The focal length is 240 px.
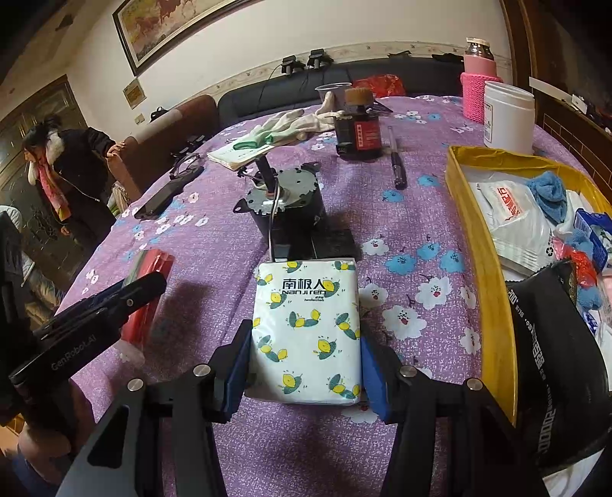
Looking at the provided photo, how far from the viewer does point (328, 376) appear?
0.094 meters

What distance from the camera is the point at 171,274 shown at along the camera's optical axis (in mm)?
225

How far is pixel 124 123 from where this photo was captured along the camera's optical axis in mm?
1729

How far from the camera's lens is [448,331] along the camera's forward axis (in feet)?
0.378

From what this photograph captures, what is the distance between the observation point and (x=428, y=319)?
0.127 m

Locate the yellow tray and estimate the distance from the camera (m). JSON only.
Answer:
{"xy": [493, 306], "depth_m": 0.092}

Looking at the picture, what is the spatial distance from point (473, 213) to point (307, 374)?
0.147 metres

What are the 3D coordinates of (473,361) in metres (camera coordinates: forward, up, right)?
(0.098, -0.055, 0.097)

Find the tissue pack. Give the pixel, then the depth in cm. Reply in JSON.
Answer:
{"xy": [308, 333], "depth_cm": 10.4}

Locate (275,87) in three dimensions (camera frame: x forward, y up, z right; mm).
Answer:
(1182, 1131, -172)

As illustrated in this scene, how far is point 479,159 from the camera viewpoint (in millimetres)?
174

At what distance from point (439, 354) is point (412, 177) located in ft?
0.621

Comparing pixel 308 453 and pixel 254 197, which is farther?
pixel 254 197

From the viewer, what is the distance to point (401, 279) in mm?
153

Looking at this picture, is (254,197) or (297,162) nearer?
(254,197)

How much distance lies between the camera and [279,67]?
47.05 inches

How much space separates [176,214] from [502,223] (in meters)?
0.404

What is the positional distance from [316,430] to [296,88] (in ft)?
5.127

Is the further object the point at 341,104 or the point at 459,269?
the point at 341,104
